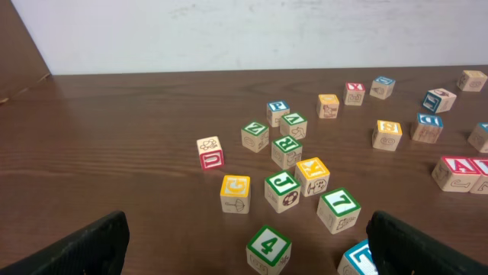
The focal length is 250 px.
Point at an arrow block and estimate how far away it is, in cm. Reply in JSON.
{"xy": [456, 174], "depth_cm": 27.3}
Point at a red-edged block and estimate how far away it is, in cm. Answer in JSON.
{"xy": [476, 190], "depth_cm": 28.4}
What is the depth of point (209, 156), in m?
0.324
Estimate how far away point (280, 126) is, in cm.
38.7
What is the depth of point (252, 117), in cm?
43.6
